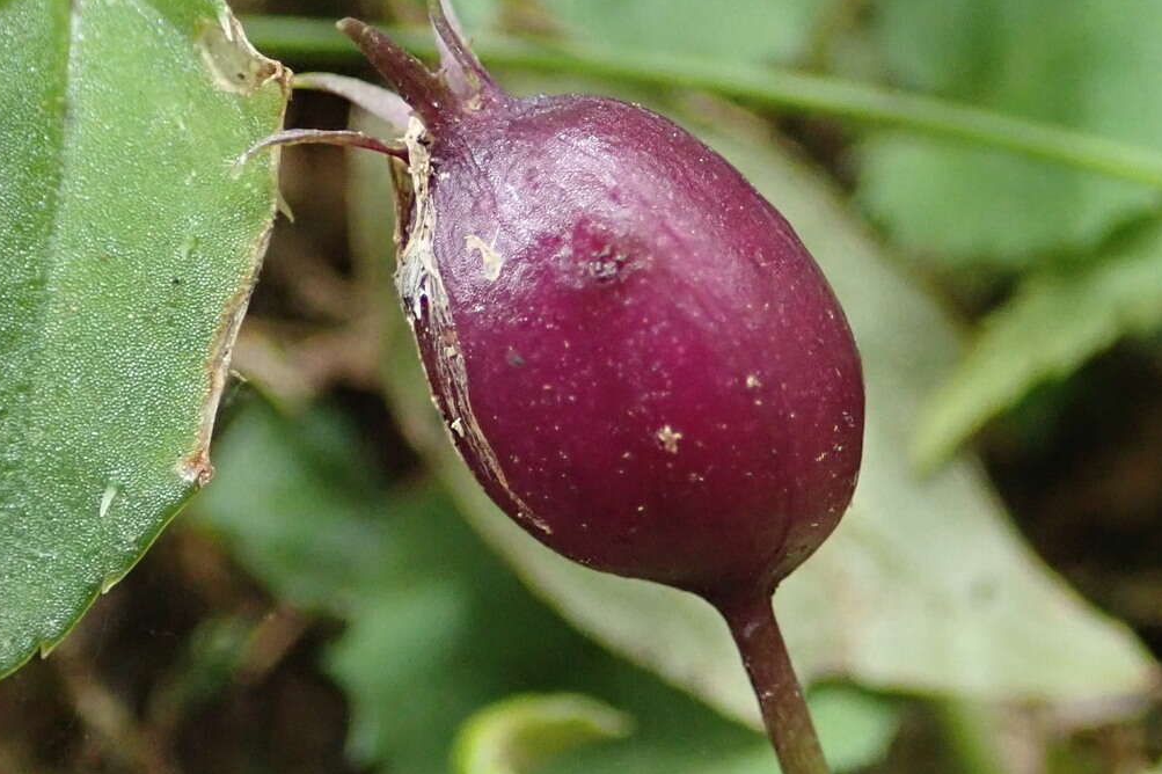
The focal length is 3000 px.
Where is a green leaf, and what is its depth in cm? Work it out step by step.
Pixel: (885, 546)
Endpoints: (380, 212), (1062, 695)
Apparent span = sqrt((1062 - 380)^2 + (695 - 212)^2) = 836 px
Actual span ≈ 2.2 cm
Distance from the camera = focal length * actual span / apparent span = 3000 * 2.2 / 836 = 7.9 cm
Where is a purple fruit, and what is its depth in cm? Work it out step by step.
Pixel: (616, 328)
Endpoints: (356, 24), (797, 566)
Apparent span = sqrt((797 - 356)^2 + (566 - 24)^2) = 699 px
Actual span ≈ 1.3 cm
Distance from the camera = focal length * actual span / apparent span = 3000 * 1.3 / 699 = 5.6 cm
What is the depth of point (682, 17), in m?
0.09
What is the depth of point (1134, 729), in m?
0.08
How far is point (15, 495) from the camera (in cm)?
6.0
